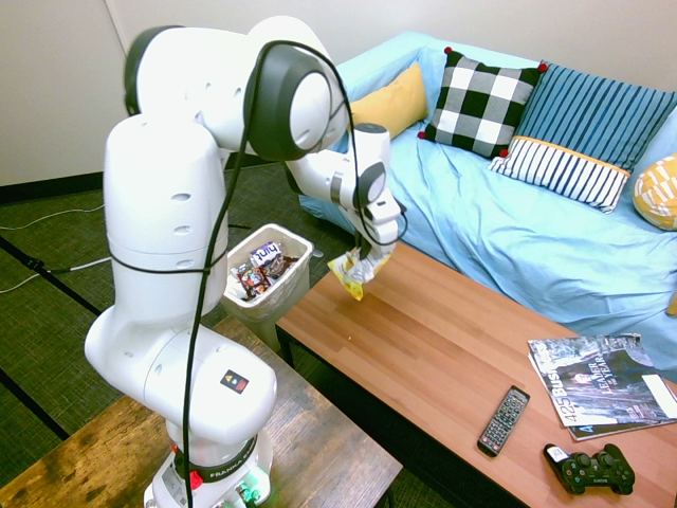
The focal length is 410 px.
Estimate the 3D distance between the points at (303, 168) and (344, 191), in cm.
8.9
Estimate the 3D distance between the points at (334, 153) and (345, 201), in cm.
9.6
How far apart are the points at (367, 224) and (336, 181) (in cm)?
18.5
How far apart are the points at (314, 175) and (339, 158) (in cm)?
5.5
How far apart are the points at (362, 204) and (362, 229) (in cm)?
17.7
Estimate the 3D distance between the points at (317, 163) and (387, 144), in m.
0.14
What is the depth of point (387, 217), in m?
0.85
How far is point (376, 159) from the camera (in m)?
0.78
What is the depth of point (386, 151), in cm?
80.1
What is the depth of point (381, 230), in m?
0.85
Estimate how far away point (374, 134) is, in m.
0.77
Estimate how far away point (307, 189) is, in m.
0.79
